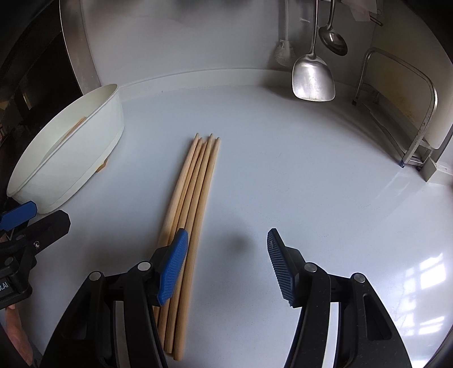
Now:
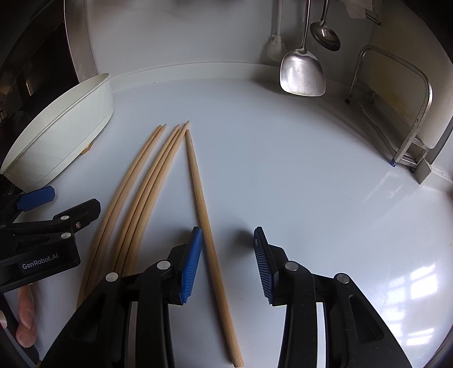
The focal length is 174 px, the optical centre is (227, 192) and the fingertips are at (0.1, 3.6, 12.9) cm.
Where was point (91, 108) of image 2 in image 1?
[104, 124]
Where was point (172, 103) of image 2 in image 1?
[187, 114]
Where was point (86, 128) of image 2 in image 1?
[100, 146]
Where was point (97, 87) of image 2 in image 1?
[108, 101]
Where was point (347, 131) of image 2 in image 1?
[358, 136]
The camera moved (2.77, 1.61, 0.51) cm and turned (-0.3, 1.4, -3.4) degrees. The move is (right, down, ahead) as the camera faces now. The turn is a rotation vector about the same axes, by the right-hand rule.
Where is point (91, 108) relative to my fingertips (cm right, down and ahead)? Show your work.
Same point in image 1: (104, 124)
Lens distortion: too large to triangulate
Depth by eye ≈ 16.6 cm
Right of the camera ≈ -19.0 cm
Down from the camera ≈ -11.7 cm
From the fingertips = (right, down, depth) - fingertips = (-19.0, -11.7, 16.6) - (0.1, 3.6, 12.9) = (-19.1, -15.3, 3.7) cm
Between the fingers? no
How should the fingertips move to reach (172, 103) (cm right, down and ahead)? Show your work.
Same point in image 1: (187, 114)
Lens distortion: too large to triangulate
Depth by eye ≈ 26.1 cm
Right of the camera ≈ -9.4 cm
Down from the camera ≈ -15.3 cm
From the fingertips = (right, down, depth) - fingertips = (-9.4, -15.3, 26.1) - (0.1, 3.6, 12.9) = (-9.5, -18.9, 13.2) cm
Between the fingers? no
